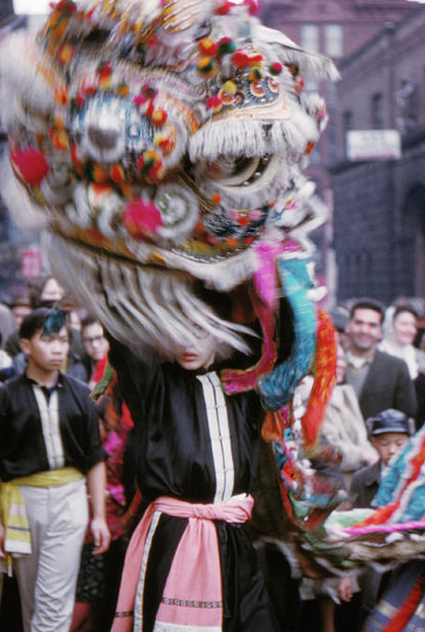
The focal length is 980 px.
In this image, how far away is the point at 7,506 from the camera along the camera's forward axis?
171 inches

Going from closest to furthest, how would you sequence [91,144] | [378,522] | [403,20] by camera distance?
[91,144], [378,522], [403,20]

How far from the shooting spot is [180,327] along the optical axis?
2.77 meters

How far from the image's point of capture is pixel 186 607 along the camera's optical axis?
2.75 meters

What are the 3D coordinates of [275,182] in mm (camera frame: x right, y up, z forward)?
(179, 377, 2773)

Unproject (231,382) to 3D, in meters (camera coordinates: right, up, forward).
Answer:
(0.06, -0.20, 2.95)

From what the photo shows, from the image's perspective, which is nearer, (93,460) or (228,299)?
(228,299)

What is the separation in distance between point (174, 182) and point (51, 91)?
1.35 feet

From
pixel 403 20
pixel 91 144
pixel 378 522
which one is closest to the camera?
pixel 91 144

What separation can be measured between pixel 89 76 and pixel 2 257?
20852 millimetres

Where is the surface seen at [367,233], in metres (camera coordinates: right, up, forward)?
(5.45, 2.89, 34.42)

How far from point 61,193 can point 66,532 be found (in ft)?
6.93

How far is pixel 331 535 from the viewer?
313 cm

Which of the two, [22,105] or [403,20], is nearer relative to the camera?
[22,105]

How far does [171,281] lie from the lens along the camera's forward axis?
2767 millimetres

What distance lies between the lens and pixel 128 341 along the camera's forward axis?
2.83 m

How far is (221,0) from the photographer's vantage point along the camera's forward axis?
274 cm

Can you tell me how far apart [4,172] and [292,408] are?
113 centimetres

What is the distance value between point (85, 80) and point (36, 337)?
77.8 inches

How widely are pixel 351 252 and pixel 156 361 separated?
34.1 m

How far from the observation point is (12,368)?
554 centimetres

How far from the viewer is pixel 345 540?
10.5ft

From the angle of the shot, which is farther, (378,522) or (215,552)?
(378,522)
